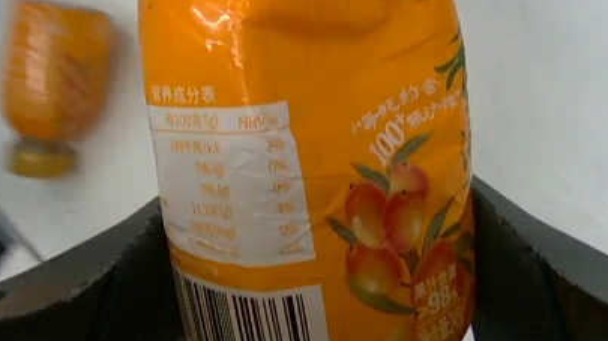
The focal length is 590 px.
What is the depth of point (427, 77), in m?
0.097
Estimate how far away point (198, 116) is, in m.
0.089
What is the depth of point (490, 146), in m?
0.320
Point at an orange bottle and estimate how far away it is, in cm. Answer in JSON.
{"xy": [304, 51], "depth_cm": 8.7}
